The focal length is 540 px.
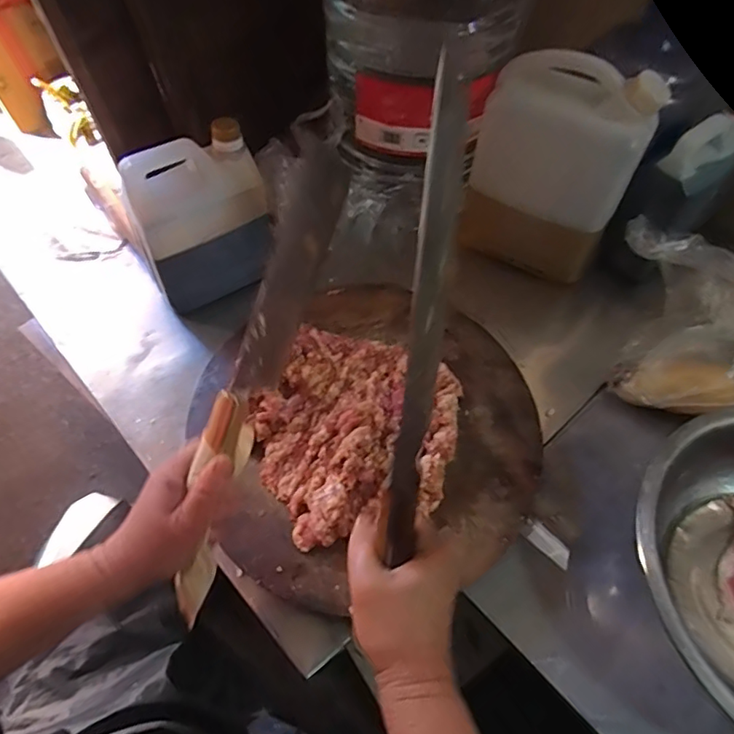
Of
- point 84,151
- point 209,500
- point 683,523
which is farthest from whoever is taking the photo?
point 84,151

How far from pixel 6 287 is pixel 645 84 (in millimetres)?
1562

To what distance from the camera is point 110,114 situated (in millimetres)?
716

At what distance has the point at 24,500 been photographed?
1.163 m

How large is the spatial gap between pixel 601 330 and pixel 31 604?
824 mm

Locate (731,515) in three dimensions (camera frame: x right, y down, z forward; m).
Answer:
(0.419, 0.171, 0.620)

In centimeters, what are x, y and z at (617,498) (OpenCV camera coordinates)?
(29.8, 15.6, 64.1)

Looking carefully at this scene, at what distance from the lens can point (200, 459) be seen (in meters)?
0.375

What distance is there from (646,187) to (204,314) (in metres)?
0.654

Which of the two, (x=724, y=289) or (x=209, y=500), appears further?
(x=724, y=289)

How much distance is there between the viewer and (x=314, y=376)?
0.600m

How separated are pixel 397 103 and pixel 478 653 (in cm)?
75.2

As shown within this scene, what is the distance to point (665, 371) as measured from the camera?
25.32 inches

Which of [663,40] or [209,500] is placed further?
[663,40]

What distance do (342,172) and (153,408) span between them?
1.385 feet

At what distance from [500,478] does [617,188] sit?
1.294ft

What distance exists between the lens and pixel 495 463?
58.3cm

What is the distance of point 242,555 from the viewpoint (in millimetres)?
526

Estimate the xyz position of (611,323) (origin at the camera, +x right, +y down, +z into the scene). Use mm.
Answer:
(392, -69, 866)

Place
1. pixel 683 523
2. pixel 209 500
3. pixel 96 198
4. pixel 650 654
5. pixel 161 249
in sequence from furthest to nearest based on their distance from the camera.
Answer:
pixel 96 198
pixel 161 249
pixel 683 523
pixel 650 654
pixel 209 500

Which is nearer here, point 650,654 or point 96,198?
point 650,654

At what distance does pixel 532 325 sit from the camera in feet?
2.653

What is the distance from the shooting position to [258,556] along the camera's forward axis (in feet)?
1.703
